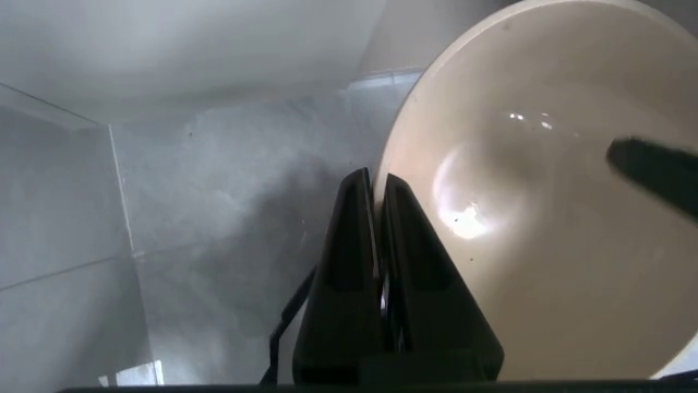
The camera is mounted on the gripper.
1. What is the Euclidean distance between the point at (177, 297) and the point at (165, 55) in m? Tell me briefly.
Straight line: 0.471 metres.
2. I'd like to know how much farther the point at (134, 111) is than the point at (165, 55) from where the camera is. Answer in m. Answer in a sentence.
The gap is 0.164 metres.
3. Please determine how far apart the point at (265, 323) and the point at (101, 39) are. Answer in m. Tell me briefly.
Approximately 0.545 metres.
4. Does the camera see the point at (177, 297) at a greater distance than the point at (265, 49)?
yes
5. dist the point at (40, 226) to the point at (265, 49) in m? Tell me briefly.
roughly 0.353 metres
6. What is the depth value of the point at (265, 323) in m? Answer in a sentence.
It's roughly 0.695 metres from the lens.
